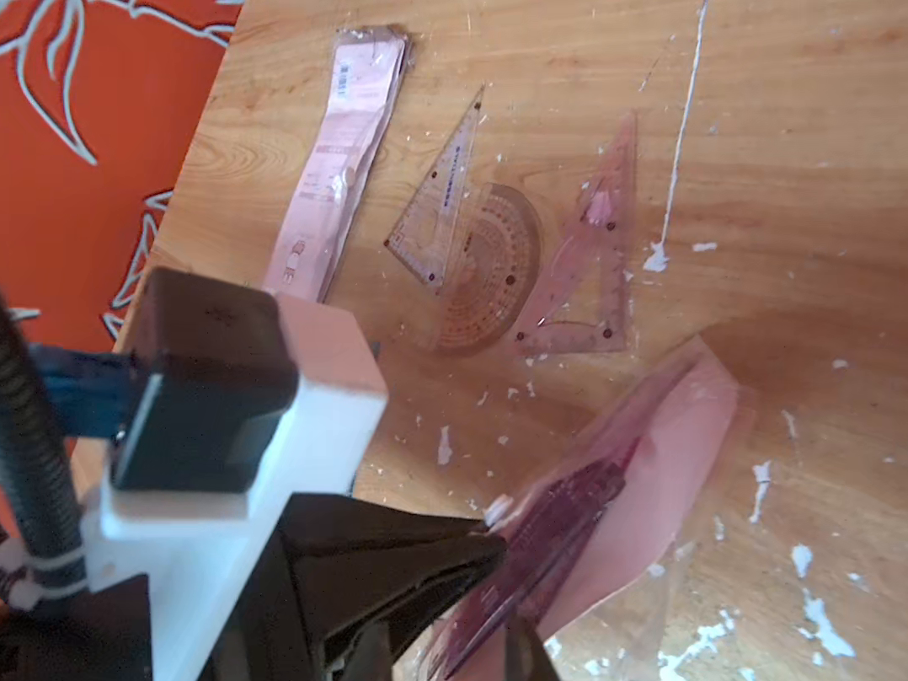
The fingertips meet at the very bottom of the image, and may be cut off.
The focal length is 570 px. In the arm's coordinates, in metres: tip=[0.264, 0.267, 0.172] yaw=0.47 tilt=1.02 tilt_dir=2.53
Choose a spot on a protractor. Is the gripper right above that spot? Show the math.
Protractor: pixel (493, 284)
Going straight down, the gripper lands at: (713, 615)
Error right in the image ≈ -0.090 m
Error up in the image ≈ 0.154 m
Image right, in the arm's axes = (cos(yaw), sin(yaw)) = (cos(0.47), sin(0.47)) = (0.892, 0.453)
Image up, in the arm's axes = (-sin(yaw), cos(yaw)) = (-0.453, 0.892)
Move = error right × image right + error up × image up = -0.090 × (0.892, 0.453) + 0.154 × (-0.453, 0.892) = (-0.150, 0.097) m
New position = tip + move = (0.264, 0.267) + (-0.150, 0.097) = (0.114, 0.364) m
Length of the move = √((-0.150)² + 0.097²) = 0.179 m
Lined up (within 0.02 m)? 0.179 ≥ 0.02, so no
